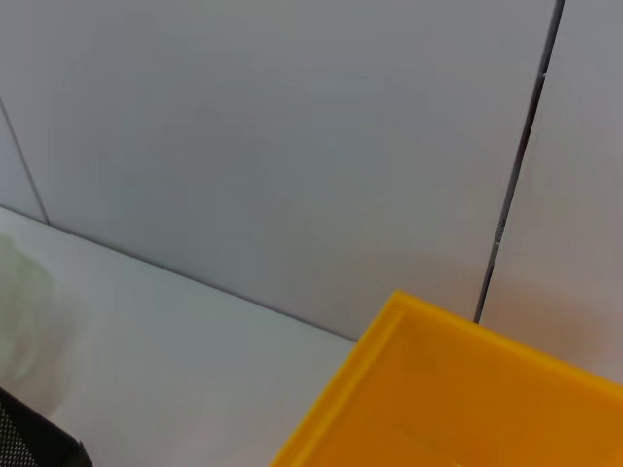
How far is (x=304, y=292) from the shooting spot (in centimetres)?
44.8

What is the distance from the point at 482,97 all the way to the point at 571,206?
0.238 feet

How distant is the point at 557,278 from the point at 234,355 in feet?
0.765

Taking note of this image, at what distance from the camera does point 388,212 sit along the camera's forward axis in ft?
1.189

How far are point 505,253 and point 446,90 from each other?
0.102m

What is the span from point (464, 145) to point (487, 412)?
0.147 meters

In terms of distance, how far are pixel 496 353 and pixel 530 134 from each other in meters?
0.111

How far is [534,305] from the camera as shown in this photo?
350 millimetres

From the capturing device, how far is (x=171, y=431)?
1.292 ft

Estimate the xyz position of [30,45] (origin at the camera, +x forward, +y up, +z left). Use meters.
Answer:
(0.420, 0.134, 0.202)

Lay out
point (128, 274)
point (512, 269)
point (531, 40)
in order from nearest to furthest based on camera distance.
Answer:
point (531, 40) → point (512, 269) → point (128, 274)

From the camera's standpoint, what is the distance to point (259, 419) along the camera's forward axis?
1.308 ft

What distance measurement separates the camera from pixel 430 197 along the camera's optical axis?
341 mm

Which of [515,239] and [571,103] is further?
[515,239]

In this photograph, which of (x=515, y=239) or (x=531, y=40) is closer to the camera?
(x=531, y=40)

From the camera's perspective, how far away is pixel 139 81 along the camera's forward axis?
391mm

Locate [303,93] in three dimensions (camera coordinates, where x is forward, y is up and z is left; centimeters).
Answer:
(33.7, 8.1, 0.8)

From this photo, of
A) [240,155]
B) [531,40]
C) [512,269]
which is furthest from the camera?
[240,155]

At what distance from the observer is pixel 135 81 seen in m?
0.393

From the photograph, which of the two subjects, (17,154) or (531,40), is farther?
(17,154)

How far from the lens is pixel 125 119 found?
0.421 meters

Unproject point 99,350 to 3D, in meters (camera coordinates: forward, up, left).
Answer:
(0.446, -0.087, 0.164)

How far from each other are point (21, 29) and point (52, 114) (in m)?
0.066
